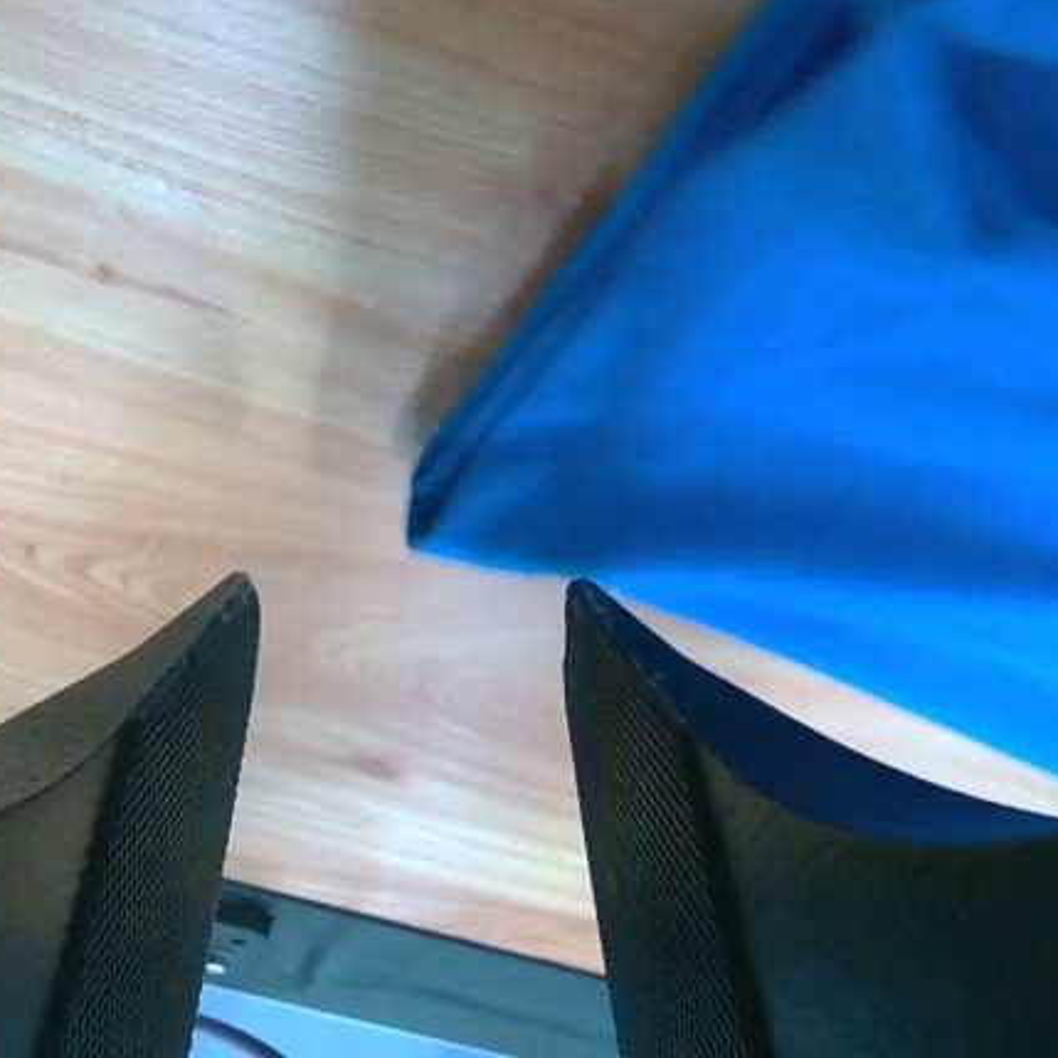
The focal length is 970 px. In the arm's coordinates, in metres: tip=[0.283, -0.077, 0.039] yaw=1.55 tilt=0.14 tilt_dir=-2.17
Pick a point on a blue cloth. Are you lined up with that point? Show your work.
Blue cloth: pixel (847, 398)
Going straight down, the gripper lands at: (429, 481)
Error right in the image ≈ 0.061 m
Error up in the image ≈ 0.028 m
Image right, in the arm's axes = (cos(yaw), sin(yaw)) = (cos(1.55), sin(1.55)) = (0.021, 1.000)
Image up, in the arm's axes = (-sin(yaw), cos(yaw)) = (-1.000, 0.021)
Move = error right × image right + error up × image up = 0.061 × (0.021, 1.000) + 0.028 × (-1.000, 0.021) = (-0.027, 0.062) m
Target = tip + move = (0.283, -0.077) + (-0.027, 0.062) = (0.256, -0.015) m
Distance to move = √((-0.027)² + 0.062²) = 0.068 m
Lined up (within 0.02 m)? 0.068 ≥ 0.02, so no
